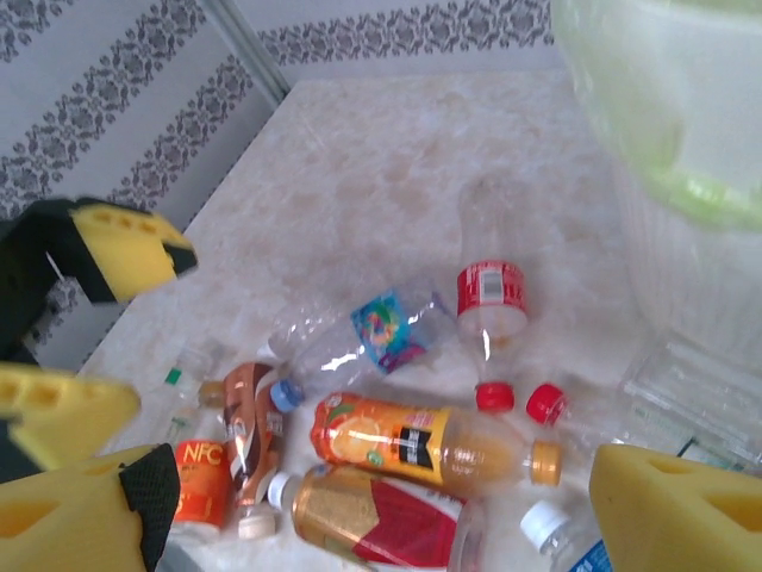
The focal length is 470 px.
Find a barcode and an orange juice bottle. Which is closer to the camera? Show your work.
Barcode: pixel (491, 279), depth ≈ 40.8 cm
Orange juice bottle: pixel (467, 453), depth ≈ 34.8 cm
Depths: 34.8 < 40.8
Closer: orange juice bottle
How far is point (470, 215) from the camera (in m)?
0.53
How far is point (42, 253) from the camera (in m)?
0.25
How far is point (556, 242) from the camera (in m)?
0.47
